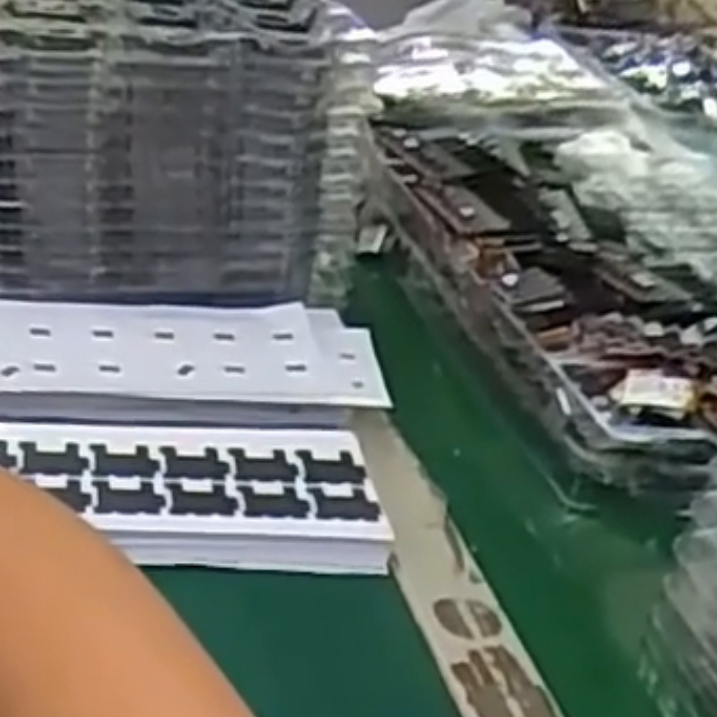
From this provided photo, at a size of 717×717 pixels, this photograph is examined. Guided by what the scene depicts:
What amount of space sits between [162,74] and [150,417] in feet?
0.604

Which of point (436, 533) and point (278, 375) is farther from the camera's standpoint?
point (278, 375)

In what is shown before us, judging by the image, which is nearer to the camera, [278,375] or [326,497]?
[326,497]

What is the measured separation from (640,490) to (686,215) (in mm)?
396

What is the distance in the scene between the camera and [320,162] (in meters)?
0.738

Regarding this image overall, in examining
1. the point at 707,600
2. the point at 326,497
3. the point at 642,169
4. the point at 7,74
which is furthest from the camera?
the point at 642,169

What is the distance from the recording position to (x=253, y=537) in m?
0.565

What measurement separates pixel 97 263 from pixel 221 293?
7.3 cm

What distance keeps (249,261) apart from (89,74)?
14.1 cm

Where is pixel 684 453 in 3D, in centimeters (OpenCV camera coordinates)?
(16.2, 4.8, 67.3)

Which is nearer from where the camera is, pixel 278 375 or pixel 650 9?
pixel 278 375

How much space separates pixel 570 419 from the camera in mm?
698

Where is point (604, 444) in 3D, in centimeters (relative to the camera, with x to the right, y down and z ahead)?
(12.5, 4.5, 68.2)

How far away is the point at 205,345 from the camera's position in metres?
0.693

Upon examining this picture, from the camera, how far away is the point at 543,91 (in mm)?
1304

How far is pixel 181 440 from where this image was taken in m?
0.619

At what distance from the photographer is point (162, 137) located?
68.9cm

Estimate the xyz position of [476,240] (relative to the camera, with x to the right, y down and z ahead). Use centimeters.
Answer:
(7.4, -7.5, 86.3)

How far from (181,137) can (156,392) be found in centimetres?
14.0

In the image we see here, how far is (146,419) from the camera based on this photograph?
0.631 meters

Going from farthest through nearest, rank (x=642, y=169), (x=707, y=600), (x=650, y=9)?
(x=650, y=9)
(x=642, y=169)
(x=707, y=600)

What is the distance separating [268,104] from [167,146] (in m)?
0.058

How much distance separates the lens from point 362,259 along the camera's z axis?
930 mm
